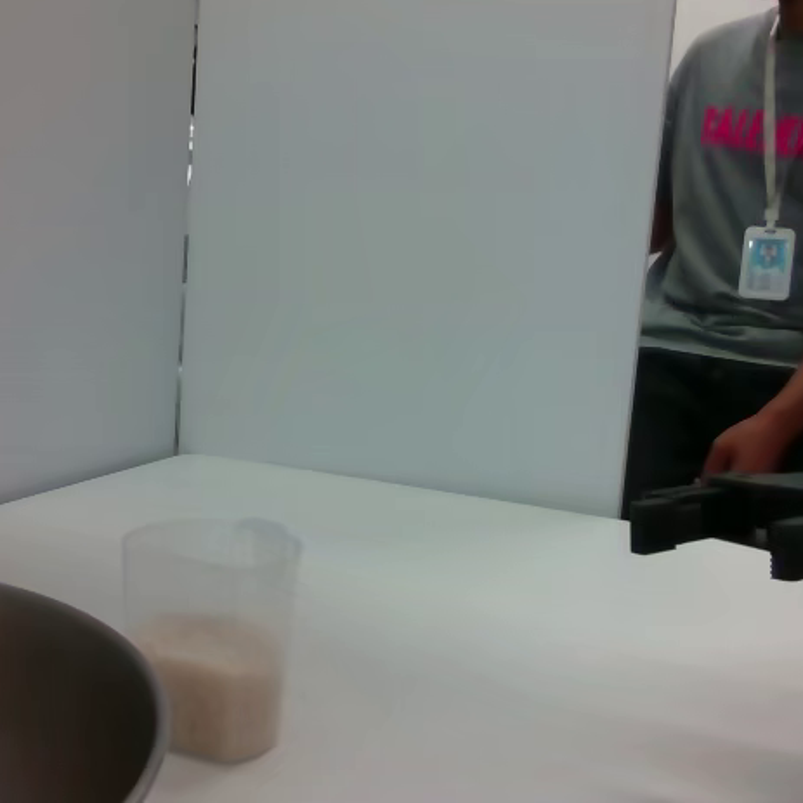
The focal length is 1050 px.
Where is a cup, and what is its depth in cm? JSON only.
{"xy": [205, 581], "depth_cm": 38.2}
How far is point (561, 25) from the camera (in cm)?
80.0
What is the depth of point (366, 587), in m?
0.61
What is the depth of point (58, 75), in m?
0.76
